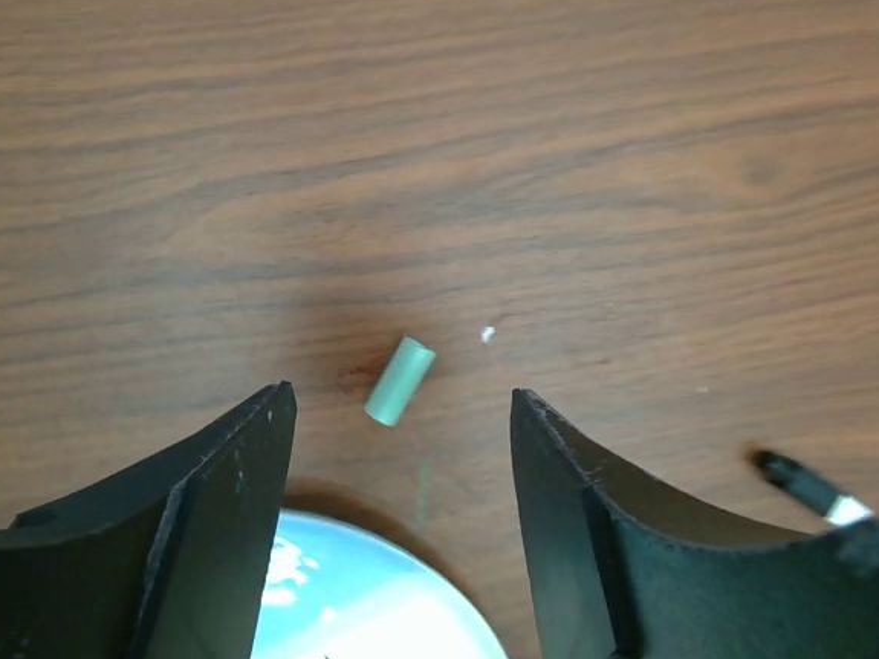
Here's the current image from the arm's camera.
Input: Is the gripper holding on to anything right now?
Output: No, nothing
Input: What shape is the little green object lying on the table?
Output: It is shaped like a short cylinder.
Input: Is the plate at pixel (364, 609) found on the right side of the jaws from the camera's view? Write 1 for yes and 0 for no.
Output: 0
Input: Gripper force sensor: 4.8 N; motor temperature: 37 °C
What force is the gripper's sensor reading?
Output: 4.8 N
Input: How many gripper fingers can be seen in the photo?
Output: There are two gripper fingers.
